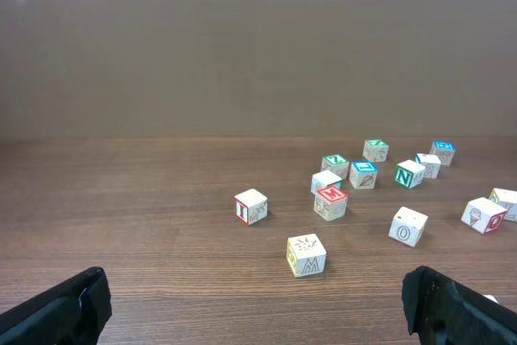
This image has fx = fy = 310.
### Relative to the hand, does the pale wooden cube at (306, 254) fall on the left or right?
right

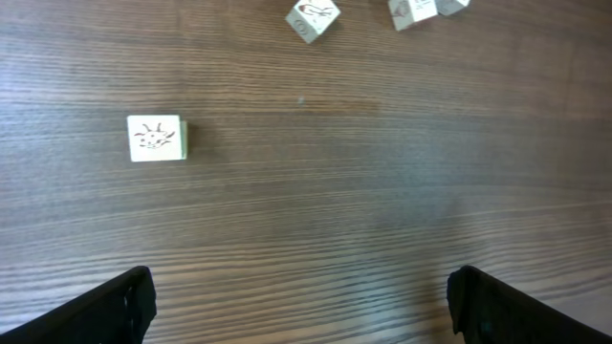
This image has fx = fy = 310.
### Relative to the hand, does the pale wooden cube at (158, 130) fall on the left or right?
left

